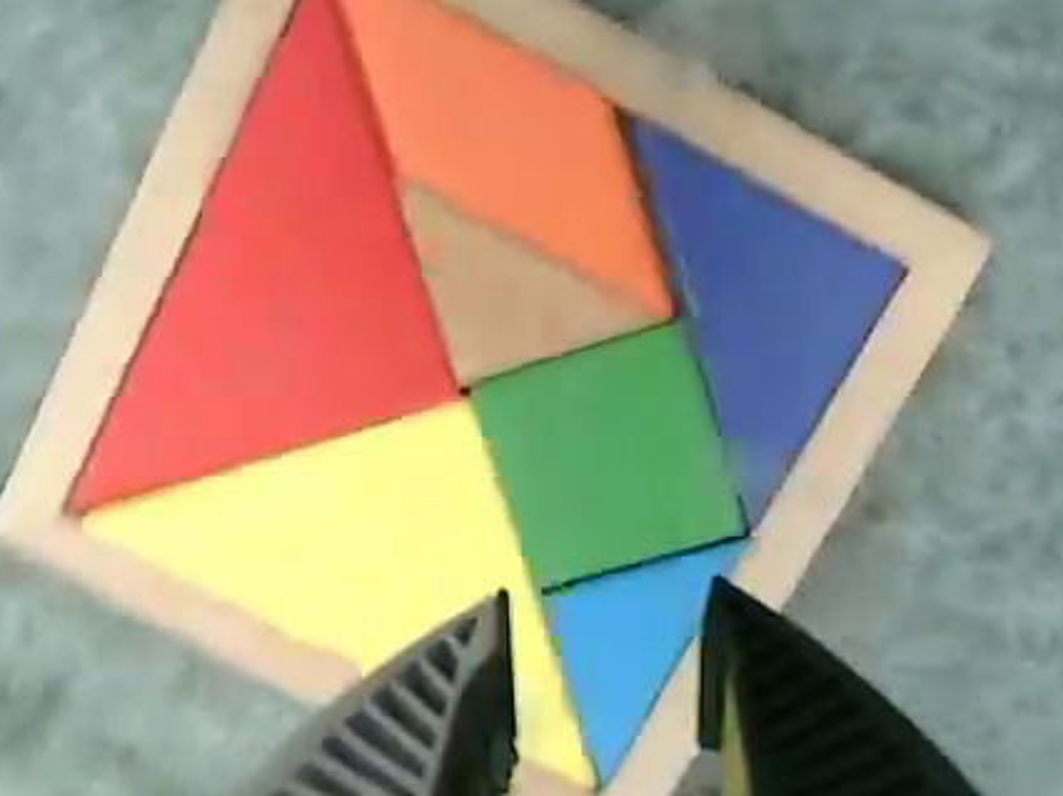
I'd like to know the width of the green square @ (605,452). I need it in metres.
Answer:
0.033 m
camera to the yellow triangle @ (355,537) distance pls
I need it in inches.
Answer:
6.7 in
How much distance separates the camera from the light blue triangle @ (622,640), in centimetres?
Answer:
17.1 cm
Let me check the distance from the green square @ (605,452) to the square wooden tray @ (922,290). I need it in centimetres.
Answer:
5.1 cm
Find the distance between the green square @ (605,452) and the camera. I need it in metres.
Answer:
0.167 m
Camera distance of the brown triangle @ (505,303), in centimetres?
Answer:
16.3 cm
